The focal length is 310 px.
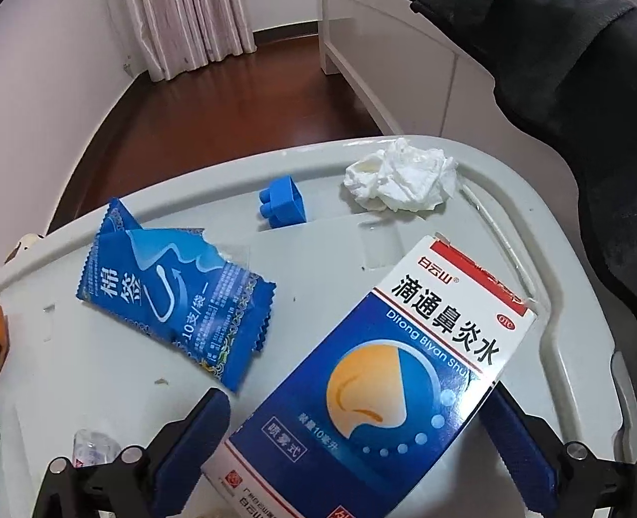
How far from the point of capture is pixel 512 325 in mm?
84

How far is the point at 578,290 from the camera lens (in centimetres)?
11.2

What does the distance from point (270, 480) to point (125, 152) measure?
130.0cm

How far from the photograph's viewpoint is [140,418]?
112mm

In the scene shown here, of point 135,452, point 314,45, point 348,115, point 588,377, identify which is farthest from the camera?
point 314,45

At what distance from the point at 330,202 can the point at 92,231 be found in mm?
165

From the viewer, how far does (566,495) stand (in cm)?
3.5

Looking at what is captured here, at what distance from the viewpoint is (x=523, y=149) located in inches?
8.49

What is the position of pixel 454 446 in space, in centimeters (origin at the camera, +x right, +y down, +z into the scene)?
(5.1, 7.1, 9.3)

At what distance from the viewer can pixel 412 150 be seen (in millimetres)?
149

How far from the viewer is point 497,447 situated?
0.07 metres

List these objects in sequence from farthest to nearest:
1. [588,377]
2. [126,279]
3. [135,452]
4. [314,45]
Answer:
[314,45] → [126,279] → [588,377] → [135,452]

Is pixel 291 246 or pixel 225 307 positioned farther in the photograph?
pixel 291 246

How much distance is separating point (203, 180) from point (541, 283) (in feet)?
0.64

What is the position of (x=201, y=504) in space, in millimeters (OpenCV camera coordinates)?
(-53, 97, 90)

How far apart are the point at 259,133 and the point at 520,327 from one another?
947mm

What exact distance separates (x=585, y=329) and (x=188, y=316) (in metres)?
0.18

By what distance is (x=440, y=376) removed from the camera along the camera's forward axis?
0.258ft

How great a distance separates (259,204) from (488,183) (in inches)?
5.09

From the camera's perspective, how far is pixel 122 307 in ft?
0.42

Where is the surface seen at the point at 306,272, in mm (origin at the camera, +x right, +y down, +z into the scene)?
(-5, 6, 139)

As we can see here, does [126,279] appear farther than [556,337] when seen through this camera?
Yes

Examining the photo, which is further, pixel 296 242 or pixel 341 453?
pixel 296 242
